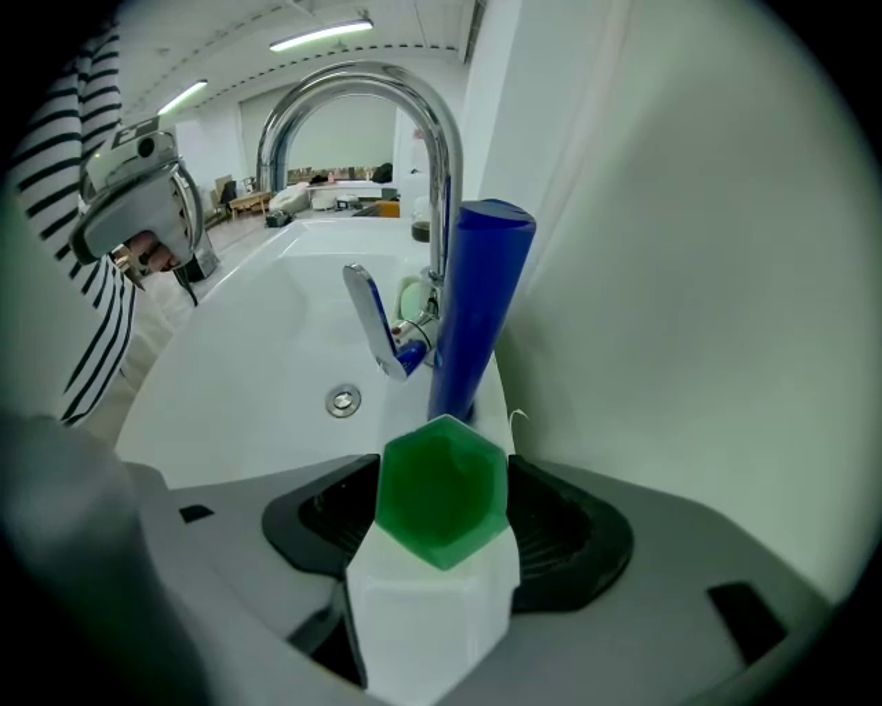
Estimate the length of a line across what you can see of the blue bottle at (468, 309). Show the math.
True size: about 2.6 cm
Endpoints: (443, 304), (504, 318)
Size in the image = sqrt((504 - 443)^2 + (318 - 304)^2) = 63 px
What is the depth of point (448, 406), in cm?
13.1
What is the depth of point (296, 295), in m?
0.450
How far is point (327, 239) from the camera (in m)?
0.472
